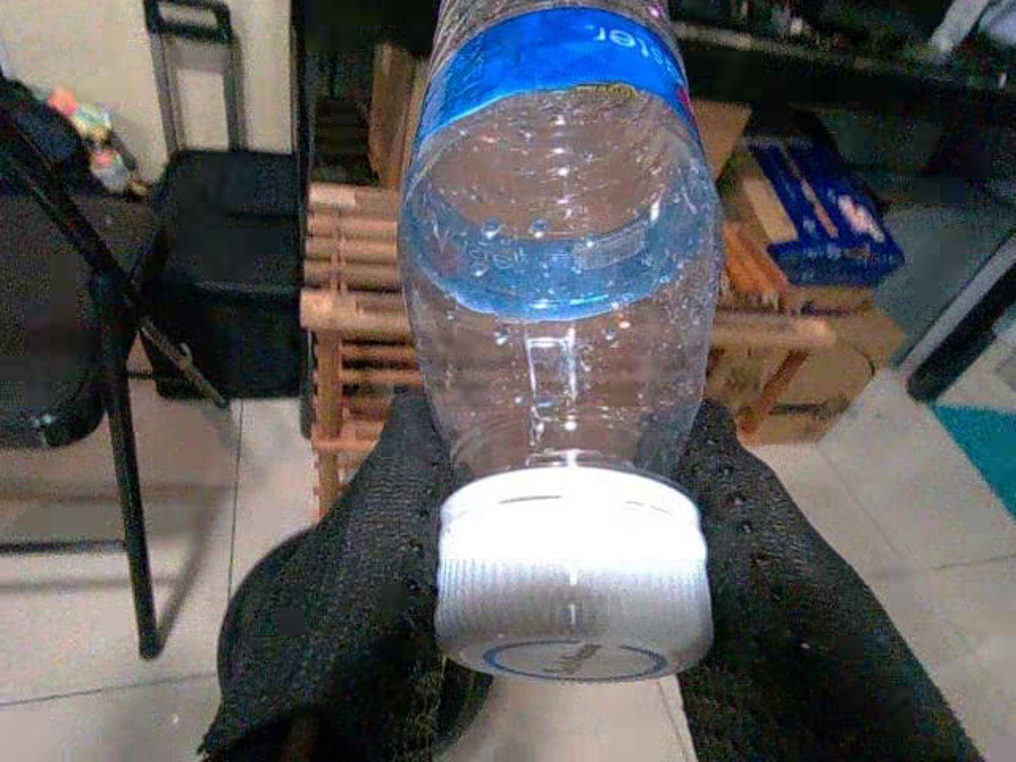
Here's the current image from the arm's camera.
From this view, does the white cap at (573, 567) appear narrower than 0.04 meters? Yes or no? Yes
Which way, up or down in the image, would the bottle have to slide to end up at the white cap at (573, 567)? Down
